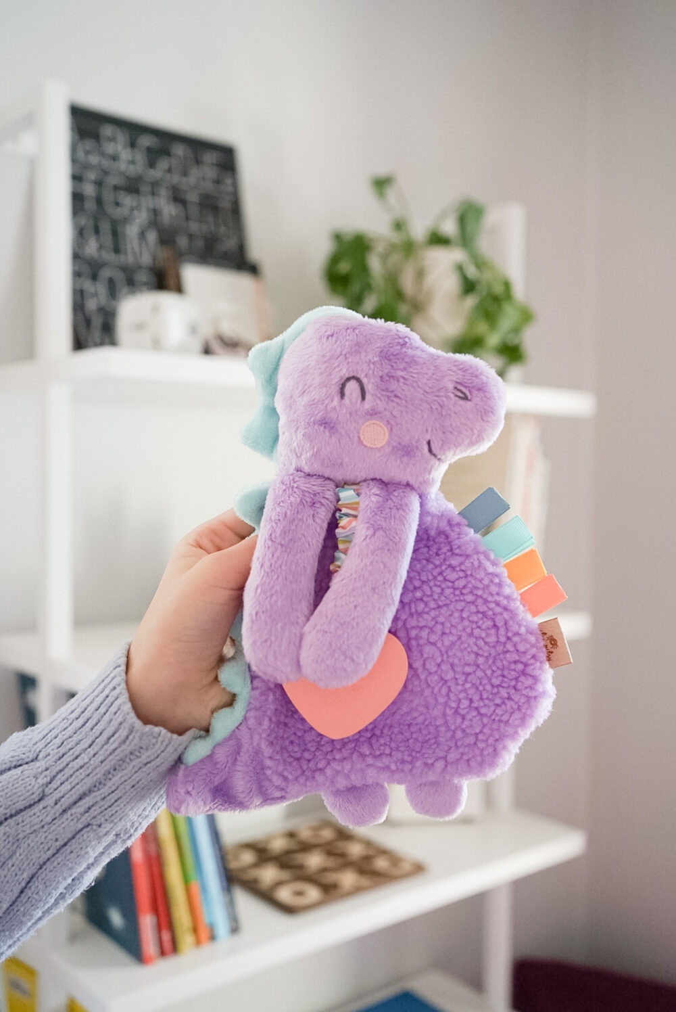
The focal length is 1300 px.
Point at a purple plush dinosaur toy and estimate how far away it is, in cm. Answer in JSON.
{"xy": [374, 591], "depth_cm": 65.3}
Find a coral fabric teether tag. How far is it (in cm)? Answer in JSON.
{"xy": [353, 696], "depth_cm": 67.2}
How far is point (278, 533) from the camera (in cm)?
66.2
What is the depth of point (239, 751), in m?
0.682
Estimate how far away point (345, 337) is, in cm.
67.6
